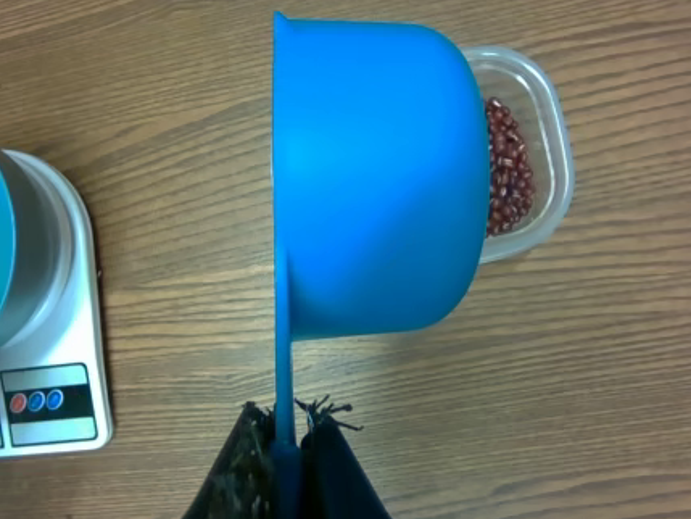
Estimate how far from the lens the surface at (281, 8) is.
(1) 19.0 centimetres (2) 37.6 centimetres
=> 2
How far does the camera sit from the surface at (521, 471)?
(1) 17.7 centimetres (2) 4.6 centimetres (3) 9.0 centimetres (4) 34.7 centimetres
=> 4
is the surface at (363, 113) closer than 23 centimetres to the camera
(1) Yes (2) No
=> 1
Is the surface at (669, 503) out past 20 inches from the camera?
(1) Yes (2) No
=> 2
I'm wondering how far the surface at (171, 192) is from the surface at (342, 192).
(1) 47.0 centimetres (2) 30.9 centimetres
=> 2
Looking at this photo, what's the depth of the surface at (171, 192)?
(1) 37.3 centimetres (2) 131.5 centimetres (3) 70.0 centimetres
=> 1
